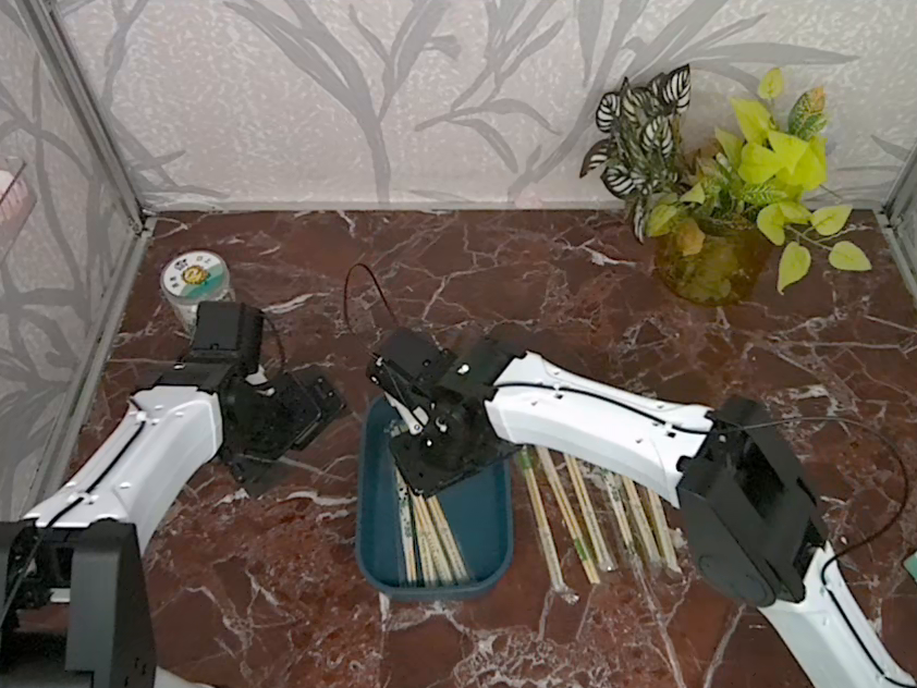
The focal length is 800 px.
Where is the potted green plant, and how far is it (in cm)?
(708, 210), 98.1 cm
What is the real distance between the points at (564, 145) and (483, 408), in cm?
62.4
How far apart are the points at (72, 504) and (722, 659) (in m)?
0.653
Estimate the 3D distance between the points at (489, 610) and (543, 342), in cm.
35.8
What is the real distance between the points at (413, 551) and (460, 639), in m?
0.105
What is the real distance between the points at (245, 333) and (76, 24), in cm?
54.6
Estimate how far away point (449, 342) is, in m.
1.074
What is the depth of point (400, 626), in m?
0.844
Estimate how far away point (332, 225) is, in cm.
121.5
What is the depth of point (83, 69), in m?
1.055
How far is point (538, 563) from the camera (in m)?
0.893
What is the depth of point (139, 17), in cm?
101.8
